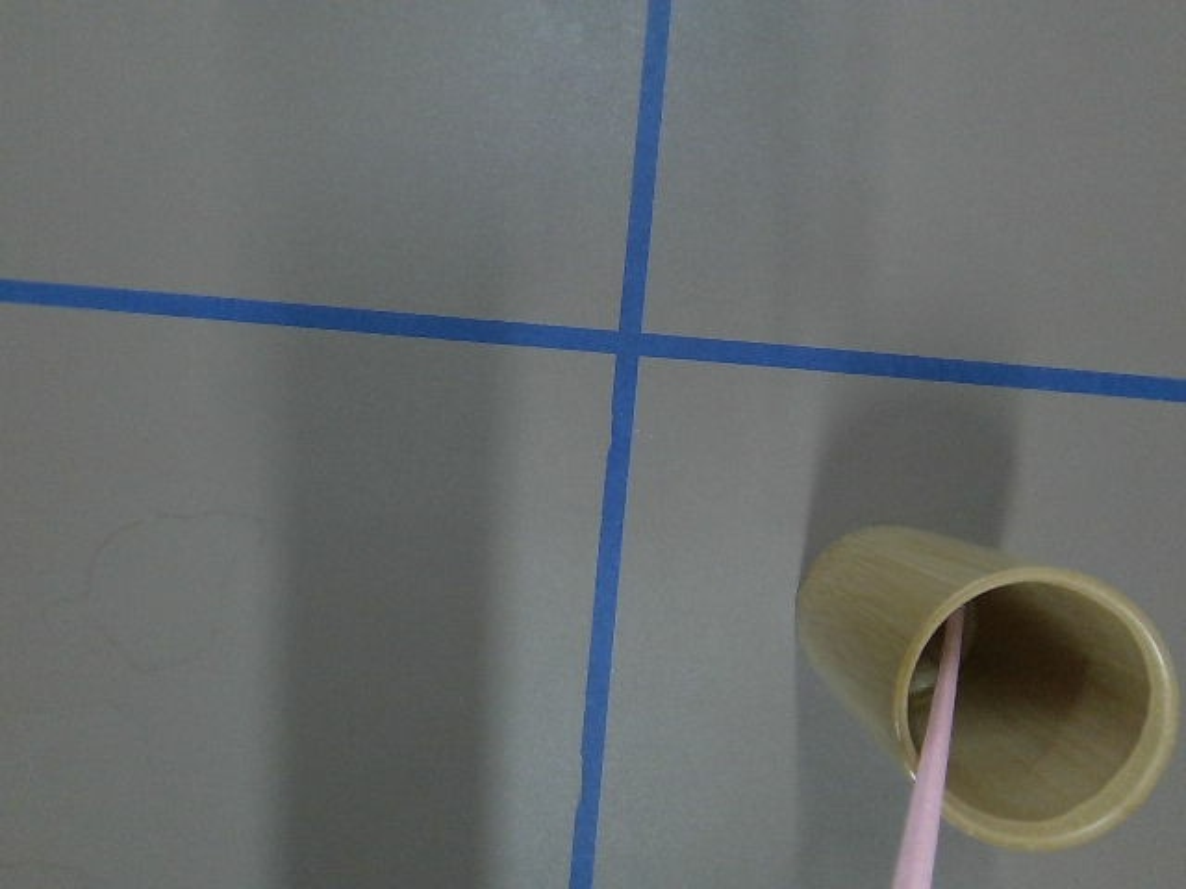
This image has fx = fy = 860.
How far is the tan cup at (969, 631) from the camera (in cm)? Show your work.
True size ≈ 13.4 cm
Endpoints: (876, 528), (1131, 811)
Apparent size = sqrt((1131 - 876)^2 + (811 - 528)^2) = 381 px
Distance from the camera = focal length * true size / apparent size = 860 * 13.4 / 381 = 30.2 cm
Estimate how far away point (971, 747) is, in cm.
30.2
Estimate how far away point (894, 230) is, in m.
0.368
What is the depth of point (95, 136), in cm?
37.2
